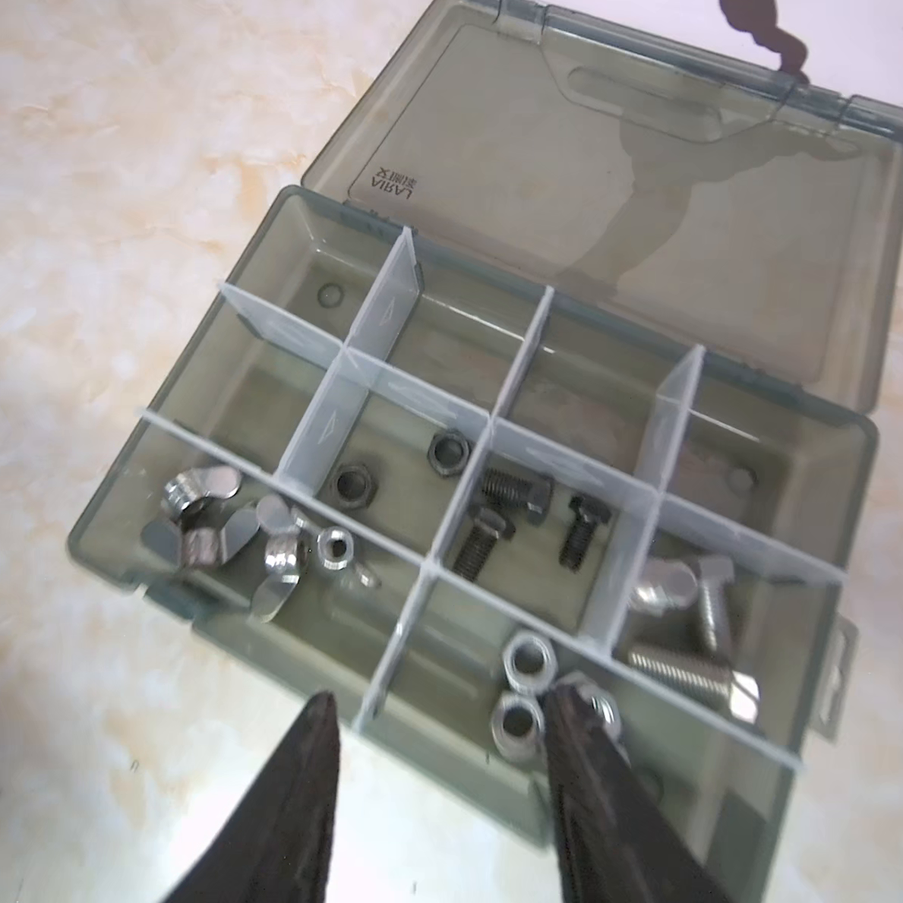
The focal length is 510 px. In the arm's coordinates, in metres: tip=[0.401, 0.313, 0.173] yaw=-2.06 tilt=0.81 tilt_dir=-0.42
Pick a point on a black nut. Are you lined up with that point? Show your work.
Black nut: at (448, 455)
Going straight down, the gripper lands at: (462, 655)
Error right in the picture ≈ -0.005 m
Error up in the picture ≈ 0.090 m
Picture right, in the arm's axes = (cos(yaw), sin(yaw)) = (cos(-2.06), sin(-2.06)) = (-0.470, -0.883)
Picture up, in the arm's axes = (-sin(yaw), cos(yaw)) = (0.883, -0.470)
Move = error right × picture right + error up × picture up = -0.005 × (-0.470, -0.883) + 0.090 × (0.883, -0.470) = (0.082, -0.038) m
New position = tip + move = (0.401, 0.313) + (0.082, -0.038) = (0.483, 0.275) m
Length of the move = √(0.082² + (-0.038)²) = 0.090 m
Lined up (within 0.02 m)? 0.090 ≥ 0.02, so no
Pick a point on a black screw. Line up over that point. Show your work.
Black screw: at (590, 509)
Going straight down, the gripper lands at: (462, 655)
Error right in the picture ≈ 0.062 m
Error up in the picture ≈ 0.060 m
Picture right, in the arm's axes = (cos(yaw), sin(yaw)) = (cos(-2.06), sin(-2.06)) = (-0.470, -0.883)
Picture up, in the arm's axes = (-sin(yaw), cos(yaw)) = (0.883, -0.470)
Move = error right × picture right + error up × picture up = 0.062 × (-0.470, -0.883) + 0.060 × (0.883, -0.470) = (0.024, -0.083) m
New position = tip + move = (0.401, 0.313) + (0.024, -0.083) = (0.425, 0.230) m
Length of the move = √(0.024² + (-0.083)²) = 0.086 m
Lined up before the move (within 0.02 m)? 0.086 ≥ 0.02, so no
